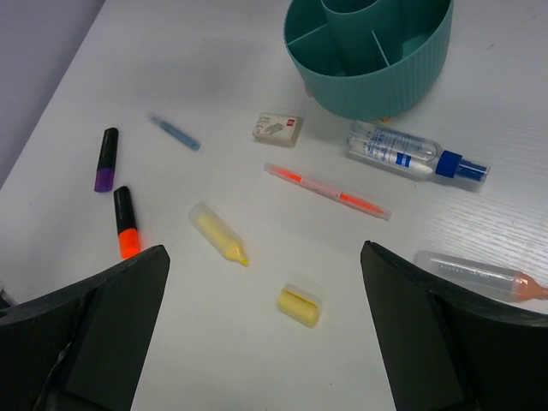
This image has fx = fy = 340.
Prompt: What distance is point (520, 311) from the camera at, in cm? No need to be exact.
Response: around 7 centimeters

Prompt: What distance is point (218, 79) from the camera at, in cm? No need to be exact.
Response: around 48 centimeters

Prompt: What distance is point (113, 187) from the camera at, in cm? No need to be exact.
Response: around 50 centimeters

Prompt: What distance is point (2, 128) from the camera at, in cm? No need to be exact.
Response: around 61 centimeters

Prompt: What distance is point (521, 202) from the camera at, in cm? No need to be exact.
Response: around 29 centimeters

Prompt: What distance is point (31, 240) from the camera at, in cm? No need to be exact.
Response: around 54 centimeters

